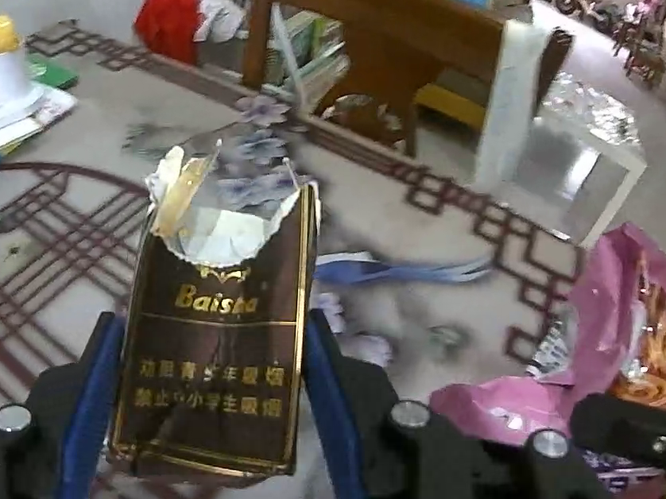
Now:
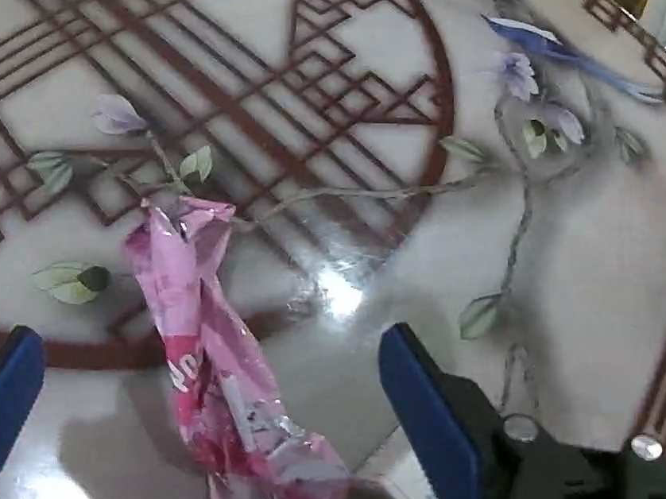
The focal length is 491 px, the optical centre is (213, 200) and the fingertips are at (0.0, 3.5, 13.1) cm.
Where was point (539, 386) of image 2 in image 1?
out of view
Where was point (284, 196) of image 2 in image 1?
[118, 485]
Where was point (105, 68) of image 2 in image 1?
out of view
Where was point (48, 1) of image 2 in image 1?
out of view
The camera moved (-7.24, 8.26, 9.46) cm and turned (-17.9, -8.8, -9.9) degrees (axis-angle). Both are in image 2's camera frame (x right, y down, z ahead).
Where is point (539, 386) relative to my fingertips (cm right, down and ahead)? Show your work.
In image 1: out of view, so can't triangulate
Estimated depth ≈ 18.6 cm
Right of the camera ≈ 15.7 cm
Down from the camera ≈ 9.0 cm
From the fingertips = (right, down, depth) - fingertips = (15.7, 9.0, 18.6) - (0.0, 3.5, 13.1) = (15.7, 5.5, 5.5) cm
If I closed now, would that point be between the fingertips? no
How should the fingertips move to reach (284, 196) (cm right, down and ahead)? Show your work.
In image 1: (118, 485)
Lens distortion: too large to triangulate
Estimated depth ≈ 23.0 cm
Right of the camera = (x - centre x) * depth / focal length = (284 - 213) * 23.0 / 491 = 3.3 cm
Down from the camera = (y - centre y) * depth / focal length = (196 - 200) * 23.0 / 491 = -0.2 cm
From the fingertips = (right, down, depth) - fingertips = (3.3, -0.2, 23.0) - (0.0, 3.5, 13.1) = (3.3, -3.7, 9.9) cm
If I closed now, would that point be between the fingertips? no
